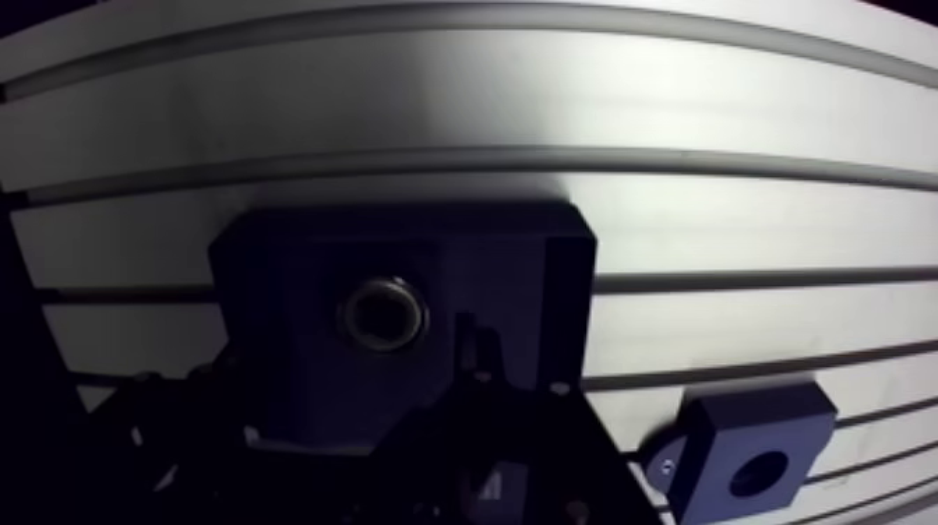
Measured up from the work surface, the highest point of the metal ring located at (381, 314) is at 18 millimeters.
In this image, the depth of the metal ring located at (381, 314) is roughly 194 millimeters.
